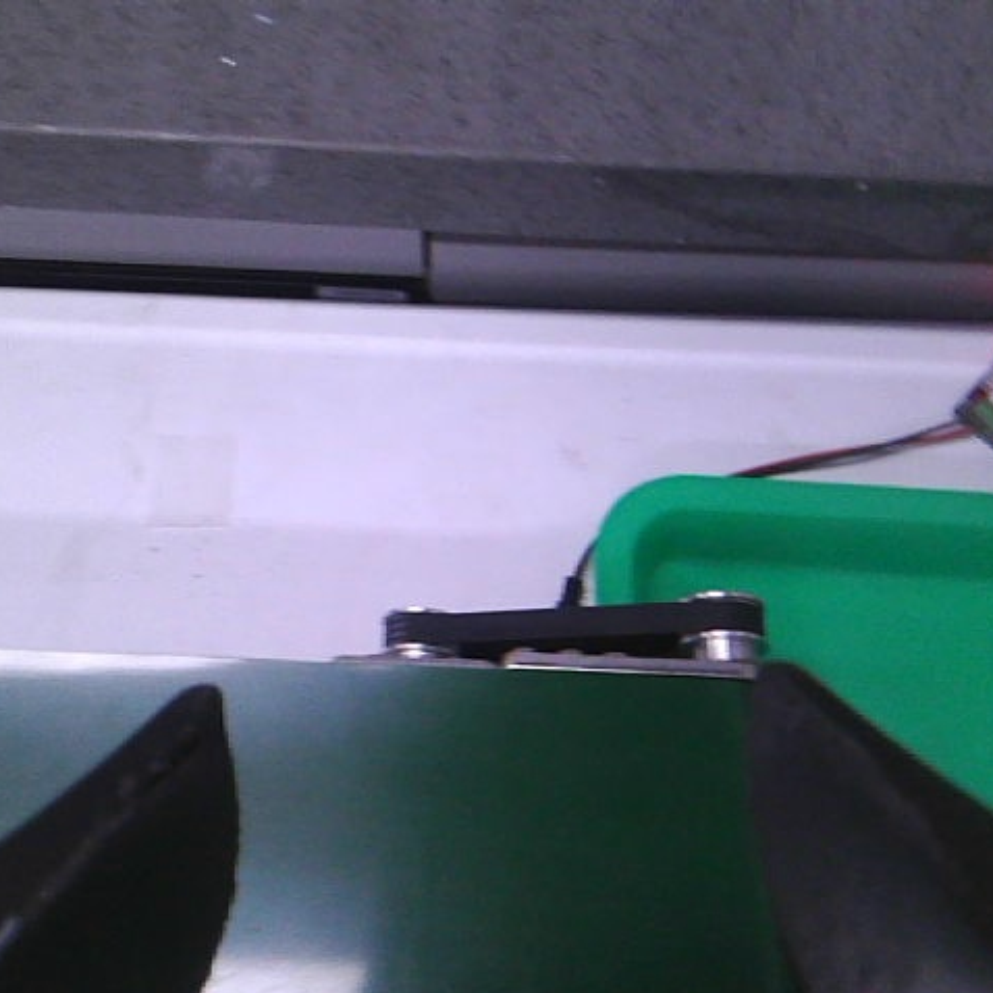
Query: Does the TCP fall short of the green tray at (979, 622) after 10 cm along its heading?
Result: Yep.
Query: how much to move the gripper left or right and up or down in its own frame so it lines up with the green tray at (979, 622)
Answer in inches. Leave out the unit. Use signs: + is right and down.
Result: (7.0, 4.3)
